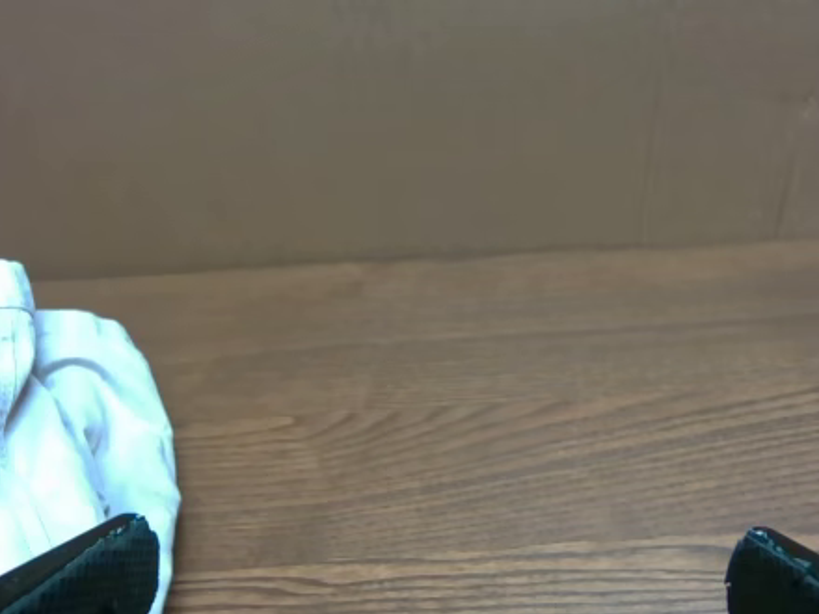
the garment at (x=13, y=436) distance (gripper tips) (centimeters):
28.4
